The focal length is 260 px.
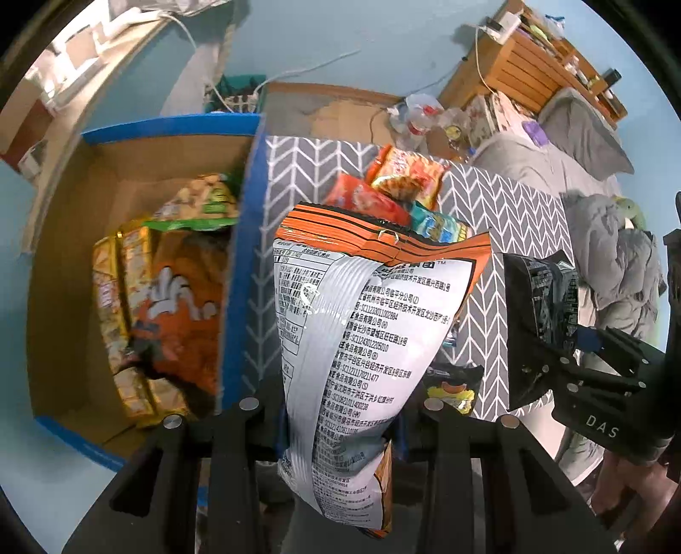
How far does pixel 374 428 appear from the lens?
74 millimetres

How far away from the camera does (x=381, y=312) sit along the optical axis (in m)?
0.070

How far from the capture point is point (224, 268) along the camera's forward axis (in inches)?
8.46

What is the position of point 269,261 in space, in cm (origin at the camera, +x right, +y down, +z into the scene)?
(-7.3, -2.7, 26.5)

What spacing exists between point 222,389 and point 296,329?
9.3 centimetres

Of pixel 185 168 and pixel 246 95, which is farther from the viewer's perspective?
pixel 246 95

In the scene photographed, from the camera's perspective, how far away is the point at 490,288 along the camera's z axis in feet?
1.021

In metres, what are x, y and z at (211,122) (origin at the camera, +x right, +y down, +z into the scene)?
(-0.109, -0.140, 0.171)

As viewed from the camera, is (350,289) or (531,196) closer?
(350,289)

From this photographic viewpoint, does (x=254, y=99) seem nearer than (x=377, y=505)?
No

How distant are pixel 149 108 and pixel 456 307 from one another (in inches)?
34.29

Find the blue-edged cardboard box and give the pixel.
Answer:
[242,255]

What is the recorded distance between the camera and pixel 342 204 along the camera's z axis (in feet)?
0.849

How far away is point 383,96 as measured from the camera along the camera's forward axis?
3.730 feet

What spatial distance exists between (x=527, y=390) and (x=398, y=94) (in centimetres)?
151.4

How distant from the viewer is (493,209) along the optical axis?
0.336 meters

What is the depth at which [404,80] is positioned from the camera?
1.019 m

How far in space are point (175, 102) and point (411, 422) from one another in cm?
105.0
